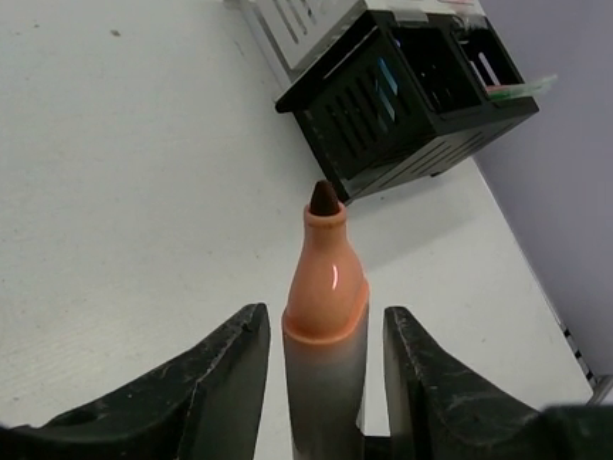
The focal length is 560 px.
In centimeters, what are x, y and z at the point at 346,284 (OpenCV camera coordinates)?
(0.7, 1.0, 10.0)

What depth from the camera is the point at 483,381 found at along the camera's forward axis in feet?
0.29

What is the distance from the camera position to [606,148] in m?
0.62

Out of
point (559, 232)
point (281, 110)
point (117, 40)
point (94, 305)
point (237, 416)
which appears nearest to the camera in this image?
point (237, 416)

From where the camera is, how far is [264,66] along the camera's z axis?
1.687 ft

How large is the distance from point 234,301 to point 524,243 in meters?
0.46

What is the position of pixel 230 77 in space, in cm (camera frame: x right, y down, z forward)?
(-6.4, -12.9, 48.4)

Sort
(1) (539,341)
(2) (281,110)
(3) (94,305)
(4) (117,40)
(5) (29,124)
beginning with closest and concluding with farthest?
(3) (94,305) < (5) (29,124) < (4) (117,40) < (2) (281,110) < (1) (539,341)

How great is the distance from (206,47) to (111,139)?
0.450 feet

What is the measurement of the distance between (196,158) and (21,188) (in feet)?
0.41

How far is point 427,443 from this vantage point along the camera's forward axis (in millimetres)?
69

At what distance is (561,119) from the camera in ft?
2.13

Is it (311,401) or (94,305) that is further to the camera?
(94,305)

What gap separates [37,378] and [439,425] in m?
0.29

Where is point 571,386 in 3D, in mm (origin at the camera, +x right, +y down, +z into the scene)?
(300, 177, 603)

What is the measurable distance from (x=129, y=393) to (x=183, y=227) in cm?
31.6

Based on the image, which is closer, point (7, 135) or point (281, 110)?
point (7, 135)

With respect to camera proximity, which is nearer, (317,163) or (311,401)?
(311,401)

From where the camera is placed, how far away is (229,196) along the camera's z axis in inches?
16.94

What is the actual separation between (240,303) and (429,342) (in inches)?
11.68

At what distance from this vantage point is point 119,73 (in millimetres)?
419

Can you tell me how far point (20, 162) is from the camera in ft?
1.15

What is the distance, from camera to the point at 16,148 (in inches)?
13.82
